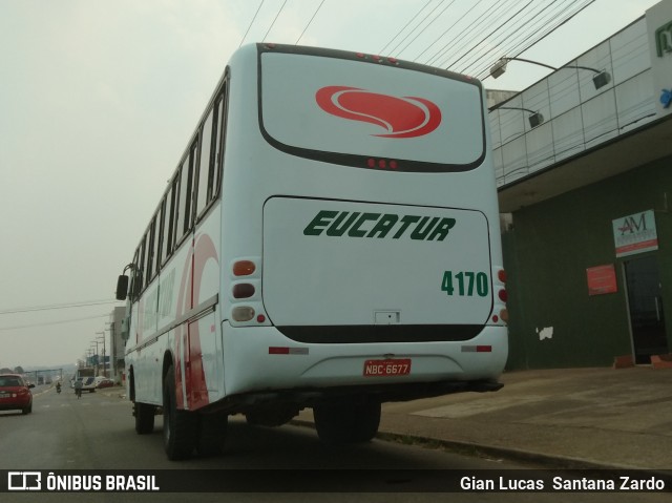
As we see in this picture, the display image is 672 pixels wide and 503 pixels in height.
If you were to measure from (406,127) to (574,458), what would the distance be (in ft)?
11.5

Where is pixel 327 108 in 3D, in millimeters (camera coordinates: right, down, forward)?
(-80, -1285, 6336)

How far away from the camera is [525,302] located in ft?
70.9

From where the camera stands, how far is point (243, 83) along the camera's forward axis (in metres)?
6.18

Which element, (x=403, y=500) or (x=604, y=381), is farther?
(x=604, y=381)

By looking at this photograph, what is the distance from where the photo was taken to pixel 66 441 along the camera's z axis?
12578 millimetres

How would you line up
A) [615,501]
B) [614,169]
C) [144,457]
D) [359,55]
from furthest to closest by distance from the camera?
[614,169], [144,457], [359,55], [615,501]

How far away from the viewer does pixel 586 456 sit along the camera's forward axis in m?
6.79

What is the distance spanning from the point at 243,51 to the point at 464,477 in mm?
4486

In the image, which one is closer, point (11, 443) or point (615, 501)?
point (615, 501)

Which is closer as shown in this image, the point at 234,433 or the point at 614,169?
the point at 234,433

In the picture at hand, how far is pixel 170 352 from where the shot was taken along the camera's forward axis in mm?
8719

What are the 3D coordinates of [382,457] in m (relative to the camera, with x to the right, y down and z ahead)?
(0.56, 2.48, 8.48)

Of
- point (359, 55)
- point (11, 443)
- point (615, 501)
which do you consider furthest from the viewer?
point (11, 443)

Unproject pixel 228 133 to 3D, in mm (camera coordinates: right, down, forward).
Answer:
(-950, -1038, 6211)

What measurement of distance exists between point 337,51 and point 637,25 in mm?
12103

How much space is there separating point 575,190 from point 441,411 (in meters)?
9.96

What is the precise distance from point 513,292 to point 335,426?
45.9 feet

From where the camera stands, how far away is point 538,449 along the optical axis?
737 cm

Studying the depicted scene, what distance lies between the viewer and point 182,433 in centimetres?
829

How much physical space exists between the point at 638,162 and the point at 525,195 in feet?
12.6

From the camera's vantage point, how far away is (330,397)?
20.2 feet

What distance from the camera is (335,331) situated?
5.94 m
